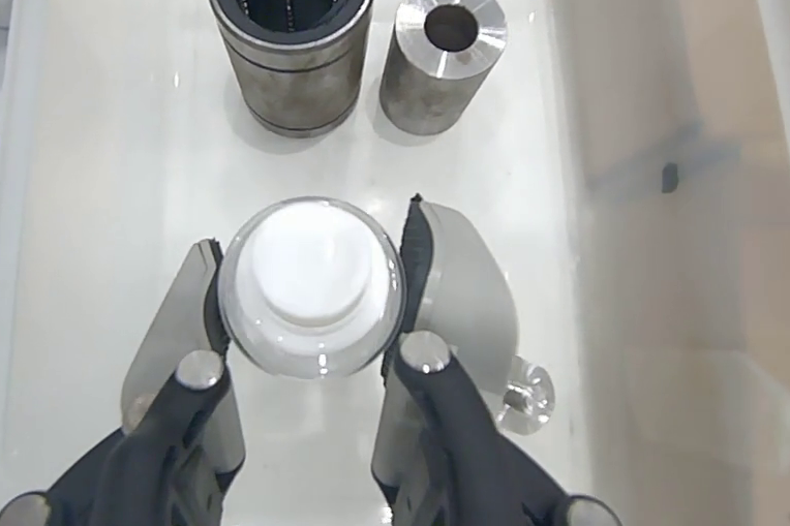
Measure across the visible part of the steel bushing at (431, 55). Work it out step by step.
Actual span ≈ 3.5 cm
Opposite edges: (389, 46), (491, 68)
Span in the image = √((491 - 389)² + (68 - 46)²) = 104 px
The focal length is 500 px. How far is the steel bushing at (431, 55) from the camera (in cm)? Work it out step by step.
Distance = focal length · actual span / span in the image = 500 · 3.5 / 104 = 16.8 cm
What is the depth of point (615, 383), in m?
0.178
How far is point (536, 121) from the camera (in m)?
0.212
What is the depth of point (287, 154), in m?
0.213
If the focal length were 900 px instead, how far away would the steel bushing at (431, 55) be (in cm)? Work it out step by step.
Distance = focal length · actual span / span in the image = 900 · 3.5 / 104 = 30.3 cm
